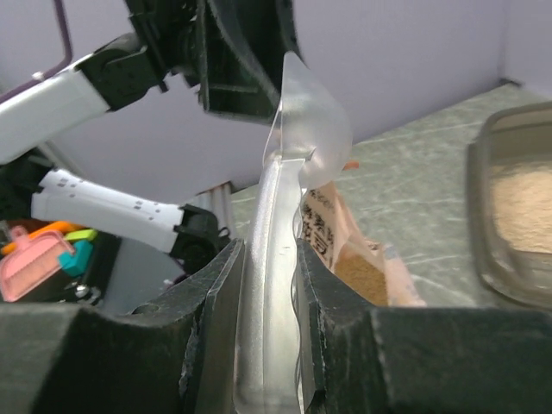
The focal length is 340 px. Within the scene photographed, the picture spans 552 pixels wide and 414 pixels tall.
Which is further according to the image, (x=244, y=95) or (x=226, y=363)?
(x=244, y=95)

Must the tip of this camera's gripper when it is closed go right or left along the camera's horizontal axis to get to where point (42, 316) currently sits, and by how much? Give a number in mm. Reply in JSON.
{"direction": "left", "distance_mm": 18}

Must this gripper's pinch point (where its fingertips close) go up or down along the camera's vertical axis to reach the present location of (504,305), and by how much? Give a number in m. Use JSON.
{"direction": "down", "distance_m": 0.101}

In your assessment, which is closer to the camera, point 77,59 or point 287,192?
point 287,192

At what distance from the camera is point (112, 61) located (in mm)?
341

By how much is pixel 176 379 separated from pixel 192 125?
0.74m

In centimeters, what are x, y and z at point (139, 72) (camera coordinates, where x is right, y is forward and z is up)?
(-14.7, 34.6, 13.6)

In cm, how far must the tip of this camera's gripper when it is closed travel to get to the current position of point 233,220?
60.4

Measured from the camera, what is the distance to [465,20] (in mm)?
738

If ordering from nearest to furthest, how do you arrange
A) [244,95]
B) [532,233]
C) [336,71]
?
[244,95] < [532,233] < [336,71]

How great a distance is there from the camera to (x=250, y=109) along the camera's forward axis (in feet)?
0.92

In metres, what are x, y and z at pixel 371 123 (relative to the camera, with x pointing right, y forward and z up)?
(0.220, 0.837, 0.202)

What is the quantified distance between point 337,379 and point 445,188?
634 mm

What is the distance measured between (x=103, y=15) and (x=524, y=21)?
2.782 ft

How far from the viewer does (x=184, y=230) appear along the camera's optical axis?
514 mm

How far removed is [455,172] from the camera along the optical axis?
63.7 cm

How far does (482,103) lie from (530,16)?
0.18 meters

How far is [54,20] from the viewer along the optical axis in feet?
1.95

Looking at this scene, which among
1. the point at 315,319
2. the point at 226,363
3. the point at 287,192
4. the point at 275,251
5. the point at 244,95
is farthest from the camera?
the point at 244,95

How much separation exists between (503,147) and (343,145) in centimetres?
53.3

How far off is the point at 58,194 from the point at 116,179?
0.35 m

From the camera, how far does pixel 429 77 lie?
798 mm

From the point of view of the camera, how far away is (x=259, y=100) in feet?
0.89

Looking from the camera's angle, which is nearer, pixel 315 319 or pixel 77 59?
pixel 315 319

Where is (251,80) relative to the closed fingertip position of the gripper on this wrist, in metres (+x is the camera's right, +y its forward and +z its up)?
(-0.019, 0.121, 0.118)

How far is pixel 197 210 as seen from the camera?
21.93 inches

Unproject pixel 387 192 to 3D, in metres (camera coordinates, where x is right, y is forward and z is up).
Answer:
(0.203, 0.655, 0.024)
